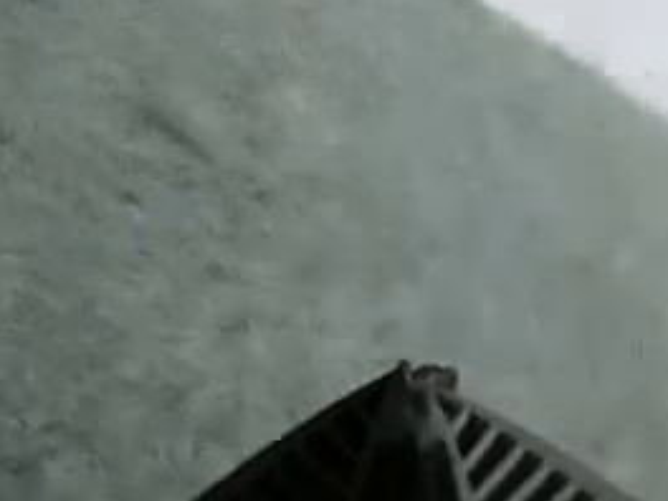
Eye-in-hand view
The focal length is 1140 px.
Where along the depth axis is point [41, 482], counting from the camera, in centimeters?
22.7 centimeters
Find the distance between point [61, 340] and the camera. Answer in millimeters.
252 millimeters
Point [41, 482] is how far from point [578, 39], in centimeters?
30.2 centimeters
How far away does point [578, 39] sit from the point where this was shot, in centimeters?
45.3 centimeters
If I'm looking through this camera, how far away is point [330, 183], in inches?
12.9 inches
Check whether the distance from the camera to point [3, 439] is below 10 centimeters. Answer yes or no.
no
